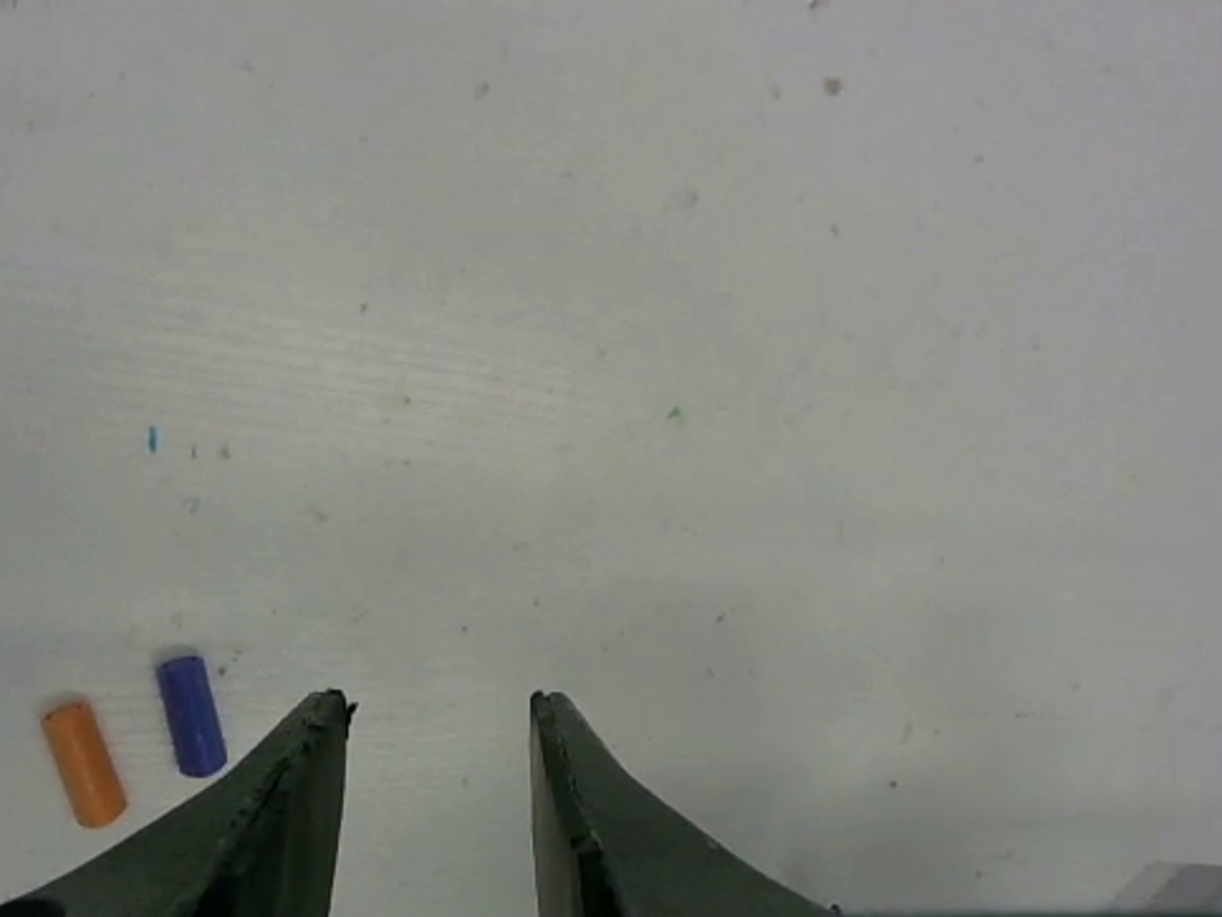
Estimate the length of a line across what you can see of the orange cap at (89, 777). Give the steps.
True size ≈ 3.2 cm
Edges: (64, 707), (106, 823)
Apparent size = √((106 - 64)² + (823 - 707)²) = 123 px
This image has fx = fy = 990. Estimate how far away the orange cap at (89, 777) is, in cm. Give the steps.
Distance = focal length × true size / apparent size = 990 × 3.2 / 123 = 25.8 cm
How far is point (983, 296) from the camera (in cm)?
36.4
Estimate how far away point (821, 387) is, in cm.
33.8
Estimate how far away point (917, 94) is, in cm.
34.2
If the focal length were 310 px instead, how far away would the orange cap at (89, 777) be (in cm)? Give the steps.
Distance = focal length × true size / apparent size = 310 × 3.2 / 123 = 8.1 cm
